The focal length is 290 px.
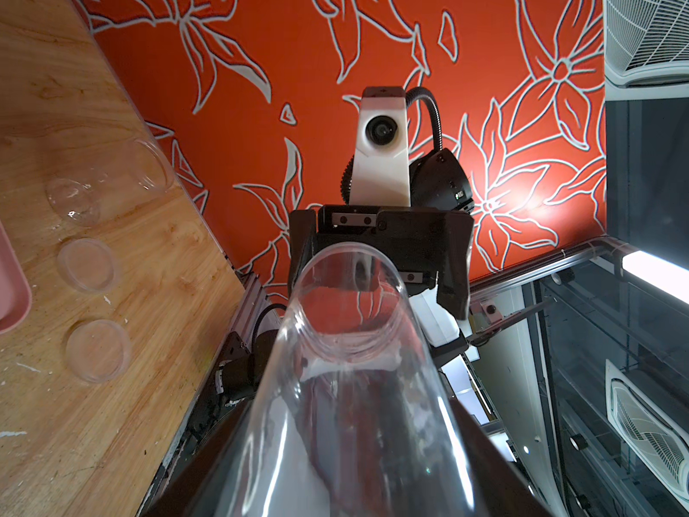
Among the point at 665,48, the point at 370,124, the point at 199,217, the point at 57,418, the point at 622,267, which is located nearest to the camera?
the point at 370,124

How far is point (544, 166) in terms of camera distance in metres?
0.69

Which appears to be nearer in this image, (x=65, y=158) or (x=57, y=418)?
(x=57, y=418)

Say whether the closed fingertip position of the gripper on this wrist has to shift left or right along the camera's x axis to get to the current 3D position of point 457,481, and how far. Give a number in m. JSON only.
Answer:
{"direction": "right", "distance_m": 0.028}

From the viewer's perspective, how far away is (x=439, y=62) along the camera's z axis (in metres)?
0.59

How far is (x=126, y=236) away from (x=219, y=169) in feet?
0.98

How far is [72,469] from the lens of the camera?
279mm

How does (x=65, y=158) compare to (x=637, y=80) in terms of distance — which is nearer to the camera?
(x=65, y=158)

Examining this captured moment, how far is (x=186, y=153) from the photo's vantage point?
2.149 ft

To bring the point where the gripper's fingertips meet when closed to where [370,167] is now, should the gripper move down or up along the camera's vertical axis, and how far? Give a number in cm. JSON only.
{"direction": "up", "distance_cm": 11.9}

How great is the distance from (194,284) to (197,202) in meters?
0.26

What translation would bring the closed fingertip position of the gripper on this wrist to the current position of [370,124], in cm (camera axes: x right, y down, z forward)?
(2.1, -14.9, 13.2)

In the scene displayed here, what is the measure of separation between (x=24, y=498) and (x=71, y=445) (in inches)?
1.72

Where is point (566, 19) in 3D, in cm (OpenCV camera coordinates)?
(44.3, -44.8, 56.5)

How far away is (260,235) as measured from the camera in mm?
747

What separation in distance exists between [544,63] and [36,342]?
0.91 metres

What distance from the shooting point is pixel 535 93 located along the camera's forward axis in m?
0.62

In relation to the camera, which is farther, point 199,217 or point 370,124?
point 199,217

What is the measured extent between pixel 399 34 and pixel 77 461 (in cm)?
76.4

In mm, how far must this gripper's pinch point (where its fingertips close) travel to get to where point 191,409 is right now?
437

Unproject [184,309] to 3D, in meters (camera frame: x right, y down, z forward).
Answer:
(-0.269, 0.080, 0.488)

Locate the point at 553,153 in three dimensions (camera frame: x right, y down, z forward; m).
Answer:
(0.490, -0.233, 0.675)

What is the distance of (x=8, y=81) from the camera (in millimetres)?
335

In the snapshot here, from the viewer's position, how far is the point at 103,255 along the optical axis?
1.239 feet

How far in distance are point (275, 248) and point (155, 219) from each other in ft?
1.01

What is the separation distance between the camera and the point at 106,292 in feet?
1.20

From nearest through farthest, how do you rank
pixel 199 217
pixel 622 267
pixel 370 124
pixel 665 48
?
pixel 370 124, pixel 199 217, pixel 622 267, pixel 665 48
